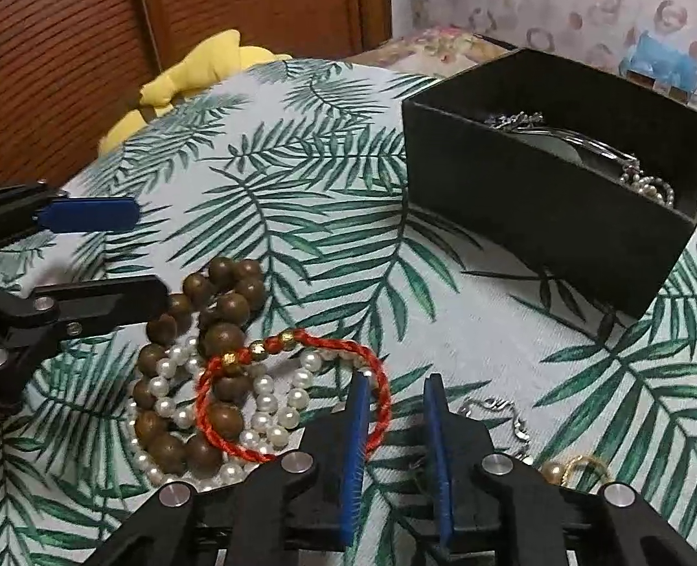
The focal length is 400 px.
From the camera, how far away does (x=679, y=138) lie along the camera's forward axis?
15.9 centimetres

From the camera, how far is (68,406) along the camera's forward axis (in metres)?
0.15

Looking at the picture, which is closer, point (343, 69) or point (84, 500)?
point (84, 500)

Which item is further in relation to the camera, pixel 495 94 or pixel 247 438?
pixel 495 94

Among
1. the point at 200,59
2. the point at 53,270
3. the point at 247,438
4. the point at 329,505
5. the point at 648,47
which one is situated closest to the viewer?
the point at 329,505

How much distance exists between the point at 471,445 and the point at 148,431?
0.362ft

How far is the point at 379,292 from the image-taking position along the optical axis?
16.5 centimetres

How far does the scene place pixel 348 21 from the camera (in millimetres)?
1145

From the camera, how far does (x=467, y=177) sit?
15.9cm

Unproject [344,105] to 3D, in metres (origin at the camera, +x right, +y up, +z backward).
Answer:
(-0.006, 0.139, -0.291)

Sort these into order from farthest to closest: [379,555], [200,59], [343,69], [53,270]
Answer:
1. [200,59]
2. [343,69]
3. [53,270]
4. [379,555]

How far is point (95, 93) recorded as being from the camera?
70.3cm

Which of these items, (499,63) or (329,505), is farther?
(499,63)

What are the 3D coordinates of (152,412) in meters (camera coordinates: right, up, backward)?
(-0.074, -0.047, -0.130)

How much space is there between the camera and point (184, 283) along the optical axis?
0.553 ft

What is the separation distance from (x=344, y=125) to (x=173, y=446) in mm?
229

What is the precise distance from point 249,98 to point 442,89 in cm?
22.7

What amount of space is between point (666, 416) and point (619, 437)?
0.078 ft

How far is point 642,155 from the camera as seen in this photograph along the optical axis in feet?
0.60

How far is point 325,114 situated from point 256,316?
18.6 centimetres

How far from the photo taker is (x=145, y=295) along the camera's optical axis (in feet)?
0.43

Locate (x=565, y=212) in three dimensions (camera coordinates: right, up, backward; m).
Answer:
(0.080, 0.027, -0.131)

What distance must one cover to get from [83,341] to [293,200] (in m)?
0.14
